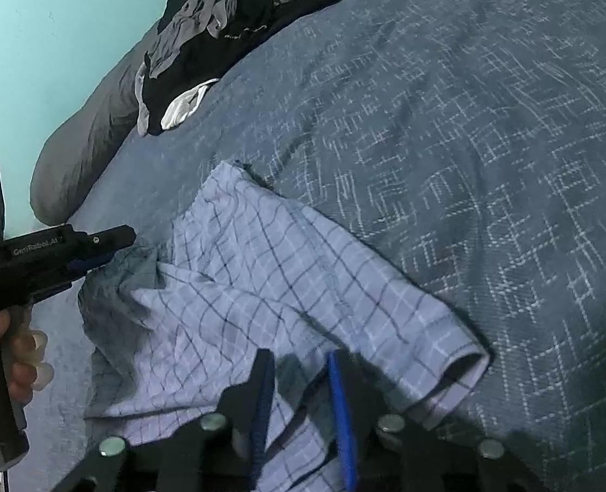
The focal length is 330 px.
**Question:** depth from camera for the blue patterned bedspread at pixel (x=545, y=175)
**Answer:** 10.2 cm.

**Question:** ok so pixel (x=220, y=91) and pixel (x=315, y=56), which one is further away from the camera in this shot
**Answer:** Pixel (x=220, y=91) is deeper.

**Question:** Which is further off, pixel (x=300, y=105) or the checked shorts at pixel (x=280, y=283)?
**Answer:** Pixel (x=300, y=105) lies farther out.

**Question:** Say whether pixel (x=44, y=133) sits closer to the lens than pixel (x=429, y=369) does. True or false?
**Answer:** false

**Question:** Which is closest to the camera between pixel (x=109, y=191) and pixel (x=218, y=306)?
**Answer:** That would be pixel (x=218, y=306).

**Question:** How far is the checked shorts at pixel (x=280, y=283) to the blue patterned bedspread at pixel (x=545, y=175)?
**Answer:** Close to 12.6 cm.

